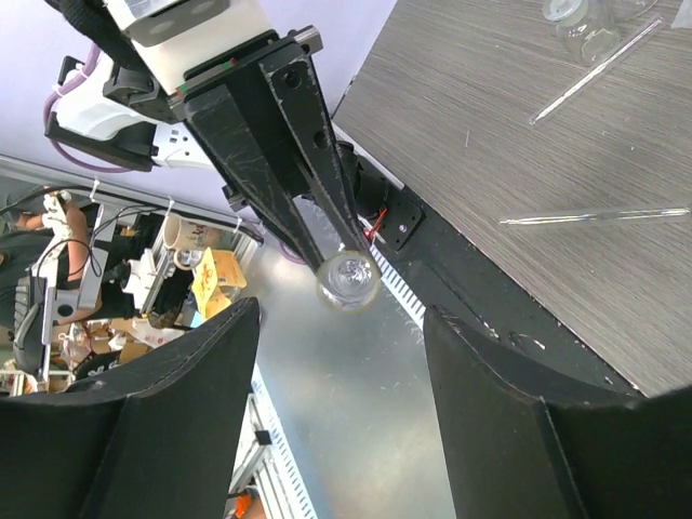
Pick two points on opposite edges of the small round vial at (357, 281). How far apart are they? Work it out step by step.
Actual span ≈ 3.0 cm
Endpoints: (318, 281), (380, 281)
Span in the image = 380 − 318 = 62 px
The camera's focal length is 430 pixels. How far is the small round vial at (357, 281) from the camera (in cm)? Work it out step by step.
Distance = focal length × actual span / span in the image = 430 × 3.0 / 62 = 20.8 cm
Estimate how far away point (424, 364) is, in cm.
54.5
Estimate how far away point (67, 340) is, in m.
3.844
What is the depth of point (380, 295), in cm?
62.9
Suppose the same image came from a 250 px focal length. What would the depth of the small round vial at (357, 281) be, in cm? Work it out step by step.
Distance = focal length × actual span / span in the image = 250 × 3.0 / 62 = 12.1 cm
